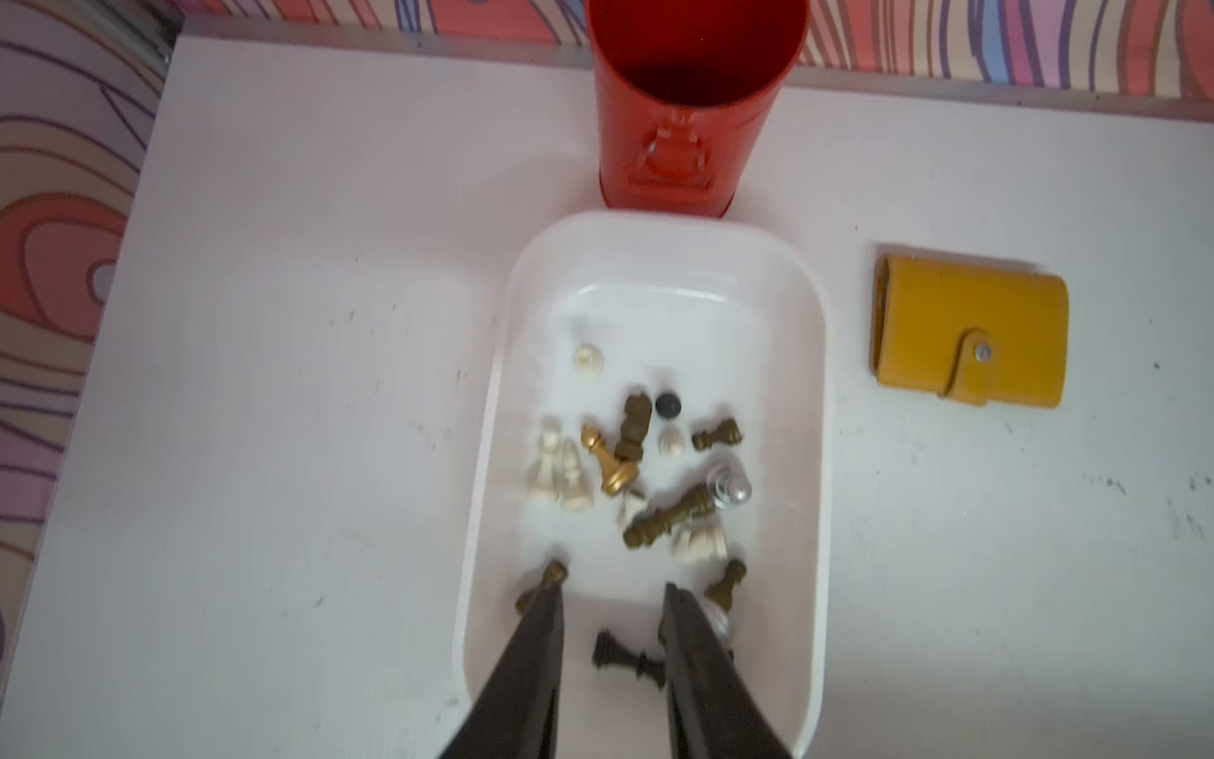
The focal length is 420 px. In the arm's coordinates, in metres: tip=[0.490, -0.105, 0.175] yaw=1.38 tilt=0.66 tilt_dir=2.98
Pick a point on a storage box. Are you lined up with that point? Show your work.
Storage box: at (656, 308)
Spot straight below the gripper: (614, 516)
Error right in the picture ≈ 0.028 m
Error up in the picture ≈ 0.120 m
Picture right, in the arm's axes = (cos(yaw), sin(yaw)) = (cos(1.38), sin(1.38)) = (0.190, 0.982)
Picture up, in the arm's axes = (-sin(yaw), cos(yaw)) = (-0.982, 0.190)
Move = error right × picture right + error up × picture up = 0.028 × (0.190, 0.982) + 0.120 × (-0.982, 0.190) = (-0.113, 0.050) m
Goal = tip + move = (0.490, -0.105) + (-0.113, 0.050) = (0.377, -0.055) m
Distance to move = √((-0.113)² + 0.050²) = 0.124 m
Lined up (within 0.02 m)? 0.124 ≥ 0.02, so no
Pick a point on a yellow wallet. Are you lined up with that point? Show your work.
Yellow wallet: at (968, 330)
Spot straight below the gripper: (614, 516)
Error right in the picture ≈ 0.212 m
Error up in the picture ≈ 0.101 m
Picture right, in the arm's axes = (cos(yaw), sin(yaw)) = (cos(1.38), sin(1.38)) = (0.190, 0.982)
Picture up, in the arm's axes = (-sin(yaw), cos(yaw)) = (-0.982, 0.190)
Move = error right × picture right + error up × picture up = 0.212 × (0.190, 0.982) + 0.101 × (-0.982, 0.190) = (-0.059, 0.227) m
Goal = tip + move = (0.490, -0.105) + (-0.059, 0.227) = (0.431, 0.122) m
Distance to move = √((-0.059)² + 0.227²) = 0.235 m
Lined up (within 0.02 m)? 0.235 ≥ 0.02, so no
